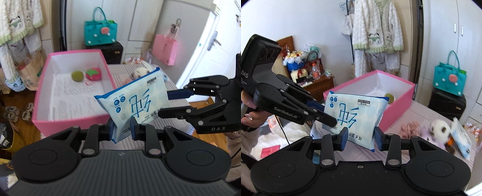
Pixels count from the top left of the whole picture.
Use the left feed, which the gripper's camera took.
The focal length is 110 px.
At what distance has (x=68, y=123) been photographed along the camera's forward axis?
0.20 meters

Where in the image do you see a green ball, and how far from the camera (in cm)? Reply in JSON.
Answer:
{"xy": [77, 76], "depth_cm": 40.8}

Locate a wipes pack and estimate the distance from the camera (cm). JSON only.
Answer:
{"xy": [135, 99], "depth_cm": 15.8}

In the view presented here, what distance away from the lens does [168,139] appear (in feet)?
0.26

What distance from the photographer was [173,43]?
2.978 ft

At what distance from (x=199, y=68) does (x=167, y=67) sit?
1.208 ft

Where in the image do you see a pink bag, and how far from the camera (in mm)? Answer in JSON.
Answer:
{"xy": [165, 49], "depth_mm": 1048}

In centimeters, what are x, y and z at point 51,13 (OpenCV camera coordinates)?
(-70.6, -79.9, 75.6)

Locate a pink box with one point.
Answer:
(72, 123)

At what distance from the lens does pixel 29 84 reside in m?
0.83

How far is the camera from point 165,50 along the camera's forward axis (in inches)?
41.25

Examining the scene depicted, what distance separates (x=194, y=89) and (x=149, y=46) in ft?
4.58

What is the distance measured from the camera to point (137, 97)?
0.16 m

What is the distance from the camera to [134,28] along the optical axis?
1134 millimetres

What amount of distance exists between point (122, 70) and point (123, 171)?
1.656 feet

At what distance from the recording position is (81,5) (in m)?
0.75

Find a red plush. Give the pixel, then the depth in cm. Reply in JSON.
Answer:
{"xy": [93, 73], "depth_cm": 41.7}

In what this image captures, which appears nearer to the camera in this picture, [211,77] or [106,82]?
[211,77]

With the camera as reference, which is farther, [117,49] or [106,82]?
[117,49]

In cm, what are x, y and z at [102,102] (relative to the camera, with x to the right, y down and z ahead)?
(-2.2, 1.1, 13.1)

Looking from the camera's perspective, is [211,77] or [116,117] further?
[211,77]

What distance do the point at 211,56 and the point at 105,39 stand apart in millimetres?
1104

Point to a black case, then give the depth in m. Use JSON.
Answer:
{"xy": [111, 52], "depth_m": 1.018}
